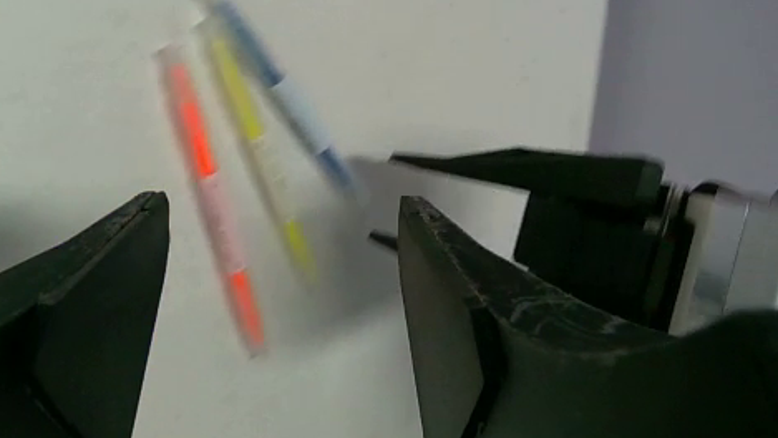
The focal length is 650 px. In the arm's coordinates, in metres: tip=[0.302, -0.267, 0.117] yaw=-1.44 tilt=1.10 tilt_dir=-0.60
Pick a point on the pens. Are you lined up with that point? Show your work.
Pens: pixel (261, 158)
Spot straight below the gripper: (40, 157)
Error right in the image ≈ 0.102 m
Error up in the image ≈ -0.015 m
Image right, in the arm's axes = (cos(yaw), sin(yaw)) = (cos(-1.44), sin(-1.44)) = (0.130, -0.991)
Image up, in the arm's axes = (-sin(yaw), cos(yaw)) = (0.991, 0.130)
Move = error right * image right + error up * image up = 0.102 * (0.130, -0.991) + (-0.015) * (0.991, 0.130) = (-0.002, -0.103) m
Target = tip + move = (0.302, -0.267) + (-0.002, -0.103) = (0.300, -0.370) m
Distance to move = sqrt((-0.002)^2 + (-0.103)^2) = 0.103 m
Lined up (within 0.02 m)? 0.103 >= 0.02, so no
